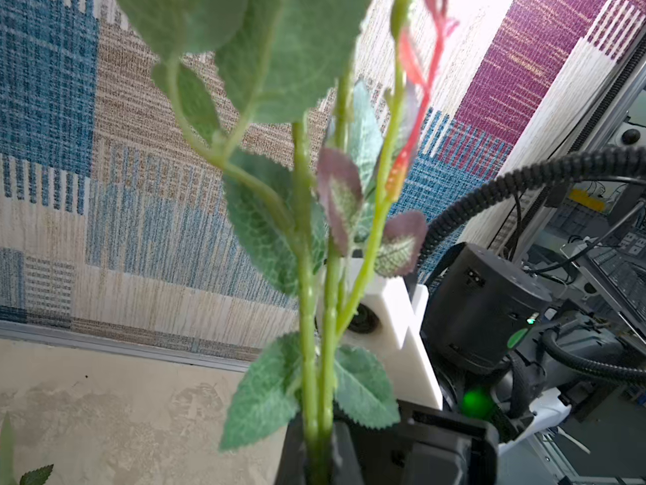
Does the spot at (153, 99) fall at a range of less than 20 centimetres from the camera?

No.

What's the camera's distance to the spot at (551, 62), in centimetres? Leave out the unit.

51.3

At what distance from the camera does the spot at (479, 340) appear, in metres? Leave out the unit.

0.202

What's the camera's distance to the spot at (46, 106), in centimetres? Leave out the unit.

42.1

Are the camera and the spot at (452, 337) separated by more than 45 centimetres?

No.

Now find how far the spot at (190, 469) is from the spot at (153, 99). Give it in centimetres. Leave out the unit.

46.1

